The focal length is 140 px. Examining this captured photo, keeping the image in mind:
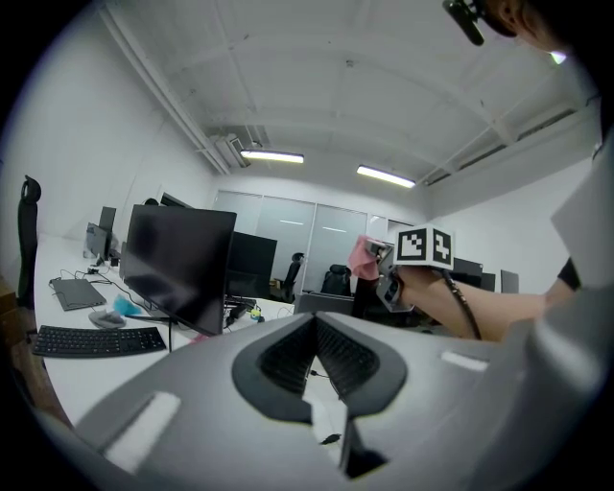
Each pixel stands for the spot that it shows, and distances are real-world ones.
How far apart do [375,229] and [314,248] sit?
1428mm

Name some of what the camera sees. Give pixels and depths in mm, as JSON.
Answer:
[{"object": "cloth", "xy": [361, 258], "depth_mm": 355}]

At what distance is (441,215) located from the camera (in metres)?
2.663

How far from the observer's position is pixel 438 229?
0.184 meters

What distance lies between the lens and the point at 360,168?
229.2cm

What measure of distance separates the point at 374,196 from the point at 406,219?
0.961 meters

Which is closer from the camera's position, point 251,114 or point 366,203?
point 251,114

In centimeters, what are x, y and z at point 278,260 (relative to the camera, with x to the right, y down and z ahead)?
(-61.5, 35.3, 286.0)

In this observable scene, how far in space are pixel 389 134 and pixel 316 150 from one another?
1643mm

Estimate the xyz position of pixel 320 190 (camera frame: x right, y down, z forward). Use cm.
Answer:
(25.8, -116.1, 306.5)

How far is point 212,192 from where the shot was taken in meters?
2.984

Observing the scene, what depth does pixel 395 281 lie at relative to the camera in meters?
0.248

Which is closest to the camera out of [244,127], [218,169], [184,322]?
[184,322]

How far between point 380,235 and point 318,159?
2.258m

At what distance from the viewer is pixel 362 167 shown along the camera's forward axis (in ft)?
7.427

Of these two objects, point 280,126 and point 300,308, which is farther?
point 280,126

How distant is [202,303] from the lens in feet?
1.121

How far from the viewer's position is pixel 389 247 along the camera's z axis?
10.61 inches
